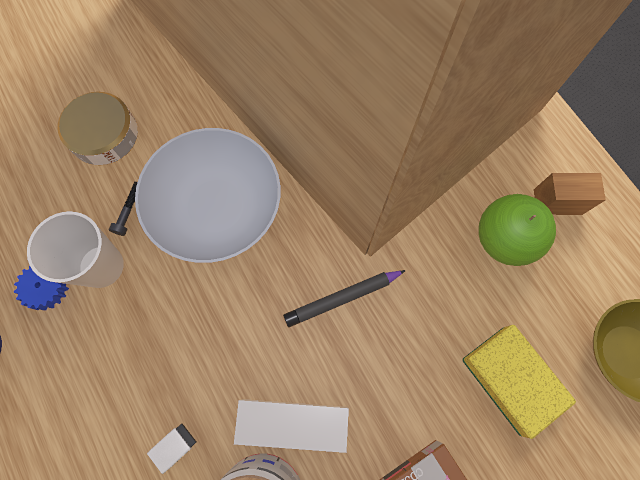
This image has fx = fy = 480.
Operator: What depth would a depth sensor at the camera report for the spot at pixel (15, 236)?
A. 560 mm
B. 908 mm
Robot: A. 560 mm
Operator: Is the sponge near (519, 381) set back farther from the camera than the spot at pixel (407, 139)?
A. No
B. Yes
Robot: B. Yes
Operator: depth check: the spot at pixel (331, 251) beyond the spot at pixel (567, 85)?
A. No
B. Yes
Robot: A. No
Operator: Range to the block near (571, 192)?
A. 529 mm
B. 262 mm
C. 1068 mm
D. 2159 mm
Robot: A. 529 mm
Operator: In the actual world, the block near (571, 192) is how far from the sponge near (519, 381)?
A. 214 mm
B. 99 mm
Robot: A. 214 mm
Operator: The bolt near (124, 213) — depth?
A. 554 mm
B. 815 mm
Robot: A. 554 mm
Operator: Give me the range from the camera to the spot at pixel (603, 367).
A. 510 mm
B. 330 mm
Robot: A. 510 mm
